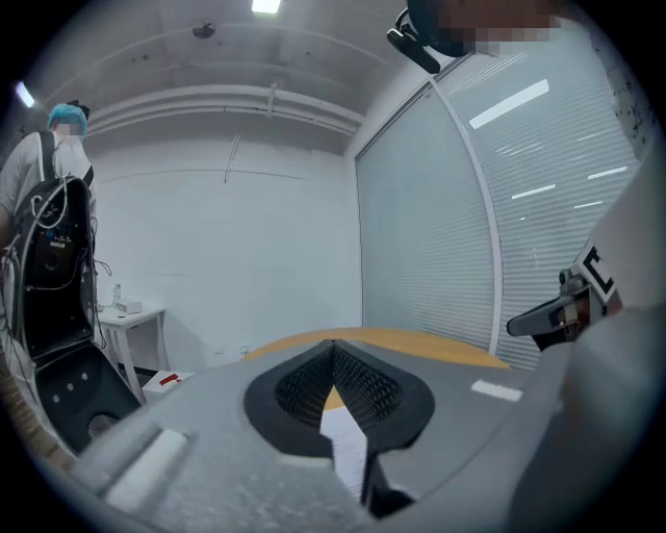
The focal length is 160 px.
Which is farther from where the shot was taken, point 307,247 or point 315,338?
point 307,247

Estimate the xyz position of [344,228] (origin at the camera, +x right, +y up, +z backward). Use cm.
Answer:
(14.0, 44.5, -185.2)

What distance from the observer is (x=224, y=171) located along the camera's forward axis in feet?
4.416

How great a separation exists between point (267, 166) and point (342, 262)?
4.661 ft

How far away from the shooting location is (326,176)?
1.812m

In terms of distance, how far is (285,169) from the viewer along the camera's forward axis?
1619 mm

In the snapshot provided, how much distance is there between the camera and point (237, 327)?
1.307 m

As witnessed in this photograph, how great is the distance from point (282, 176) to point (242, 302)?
1.415 metres

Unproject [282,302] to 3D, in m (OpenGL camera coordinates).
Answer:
(-0.505, -0.369, -1.500)

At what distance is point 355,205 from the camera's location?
5.321 ft

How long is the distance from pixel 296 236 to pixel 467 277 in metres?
1.483

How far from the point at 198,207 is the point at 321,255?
1382 mm

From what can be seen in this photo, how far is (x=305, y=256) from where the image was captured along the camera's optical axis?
163.3 cm

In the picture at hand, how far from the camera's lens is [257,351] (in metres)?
0.613

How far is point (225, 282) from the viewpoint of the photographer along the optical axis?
1.303 meters

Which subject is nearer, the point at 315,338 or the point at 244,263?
the point at 315,338
